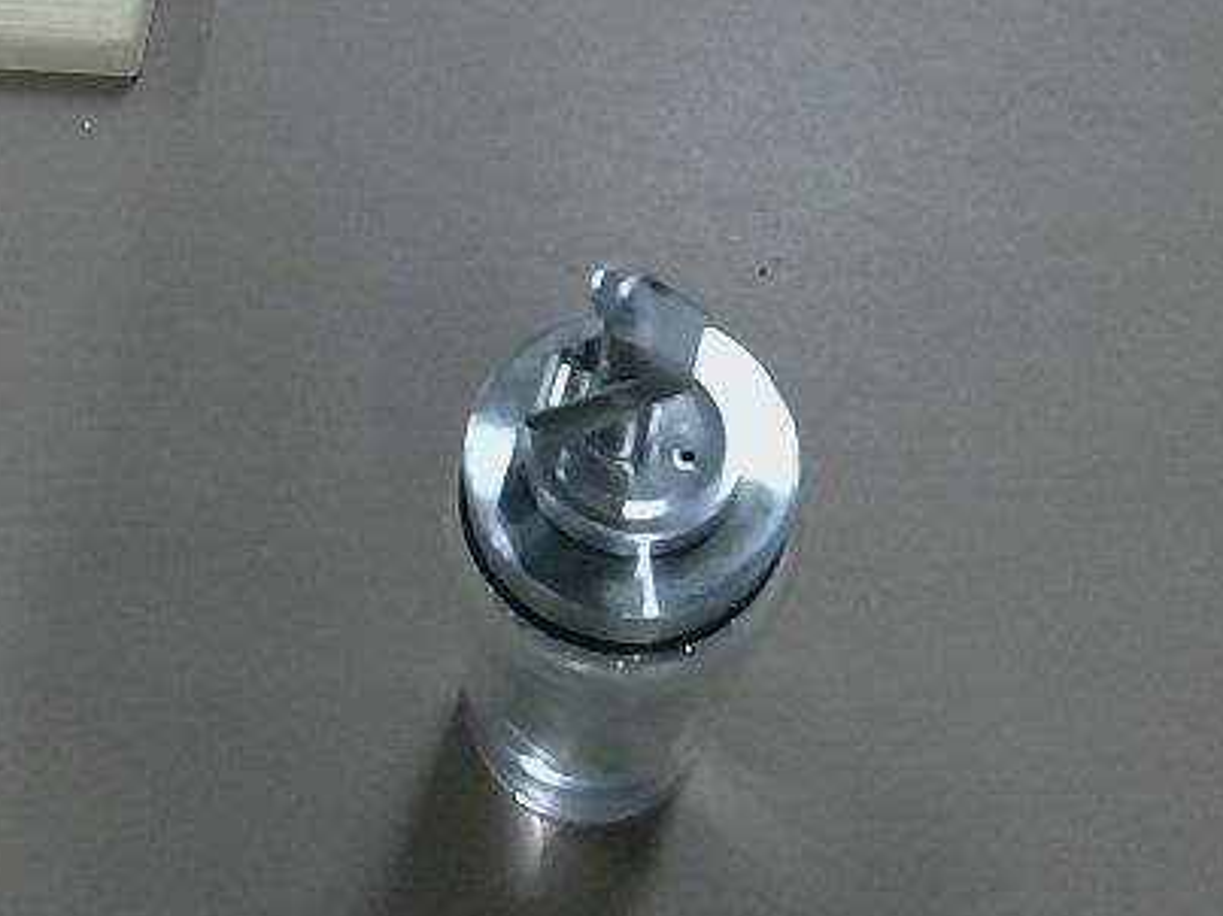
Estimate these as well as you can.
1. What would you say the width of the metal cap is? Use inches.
2.1 in.
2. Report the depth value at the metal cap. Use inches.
8.1 in.
